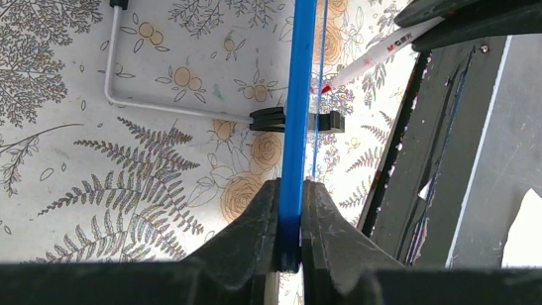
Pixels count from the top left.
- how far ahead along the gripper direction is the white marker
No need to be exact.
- 11 cm
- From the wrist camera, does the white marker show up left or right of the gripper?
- right
